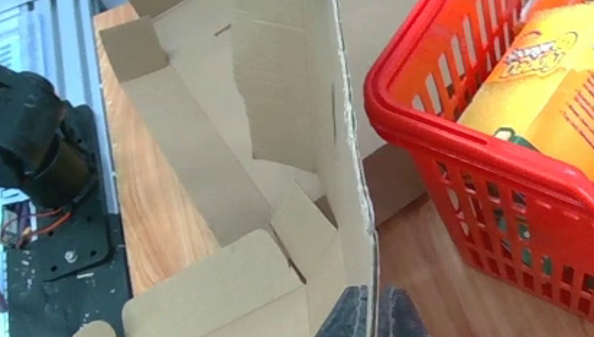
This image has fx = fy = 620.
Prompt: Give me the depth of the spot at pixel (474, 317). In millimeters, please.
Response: Maybe 479mm.

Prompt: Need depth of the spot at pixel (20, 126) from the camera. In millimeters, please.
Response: The camera is 545mm from the spot at pixel (20, 126).

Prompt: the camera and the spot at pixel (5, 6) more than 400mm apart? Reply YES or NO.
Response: YES

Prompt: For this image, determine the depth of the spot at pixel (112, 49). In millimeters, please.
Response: It's roughly 693mm from the lens.

